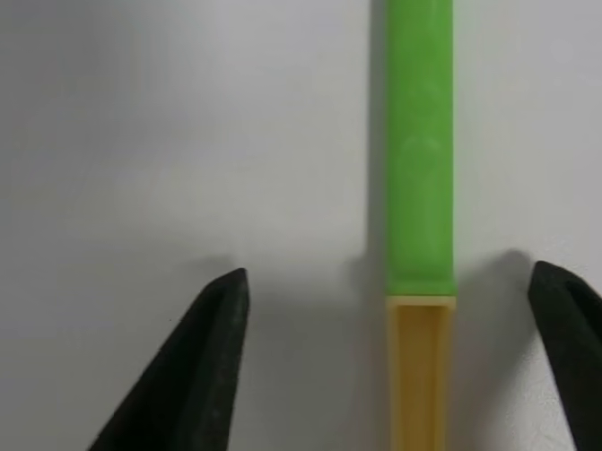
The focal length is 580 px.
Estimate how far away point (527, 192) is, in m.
0.124
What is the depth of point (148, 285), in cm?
13.1
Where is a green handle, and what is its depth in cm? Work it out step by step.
Location: (421, 264)
Opposite edges: (387, 136), (452, 136)
Size in the image = 452 - 387 = 65 px
Real size: about 1.3 cm
Distance = focal length * real size / size in the image = 580 * 1.3 / 65 = 11.6 cm
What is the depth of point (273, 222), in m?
0.128
